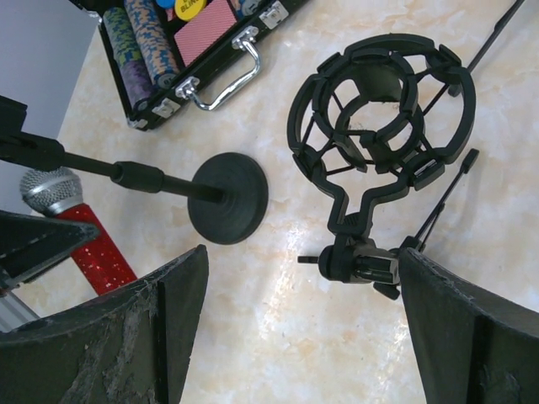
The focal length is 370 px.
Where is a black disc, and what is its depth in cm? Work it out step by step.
Pixel: (226, 220)
Opposite edges: (219, 243), (237, 153)
Span in the image = sqrt((237 - 219)^2 + (243 - 153)^2) = 92 px
True span ≈ 10.7 cm
Distance from the camera = focal length * true span / span in the image = 370 * 10.7 / 92 = 43.0 cm
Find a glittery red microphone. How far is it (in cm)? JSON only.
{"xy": [50, 189], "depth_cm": 33.9}
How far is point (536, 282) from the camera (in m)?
0.295
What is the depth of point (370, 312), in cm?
34.8
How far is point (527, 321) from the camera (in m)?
0.076
